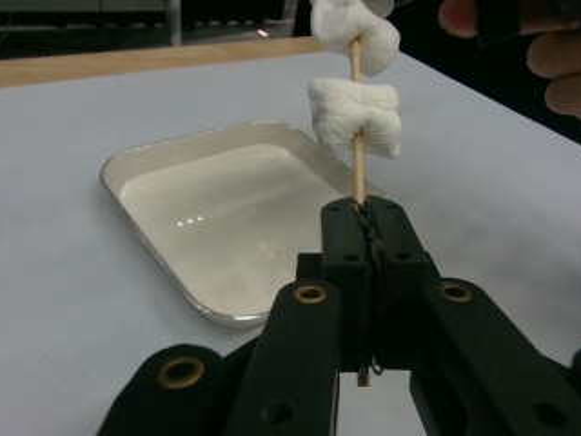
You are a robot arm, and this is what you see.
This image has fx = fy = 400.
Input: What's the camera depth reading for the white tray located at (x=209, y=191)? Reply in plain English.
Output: About 271 millimeters from the camera.
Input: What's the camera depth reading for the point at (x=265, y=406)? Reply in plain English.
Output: About 49 millimeters from the camera.
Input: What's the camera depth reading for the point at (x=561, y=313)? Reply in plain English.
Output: About 239 millimeters from the camera.
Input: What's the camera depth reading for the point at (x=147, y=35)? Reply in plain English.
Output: About 1999 millimeters from the camera.
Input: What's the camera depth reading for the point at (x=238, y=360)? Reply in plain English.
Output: About 64 millimeters from the camera.
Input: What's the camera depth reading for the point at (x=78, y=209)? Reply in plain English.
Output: About 243 millimeters from the camera.
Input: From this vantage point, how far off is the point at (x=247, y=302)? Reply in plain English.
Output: It's about 210 millimeters away.
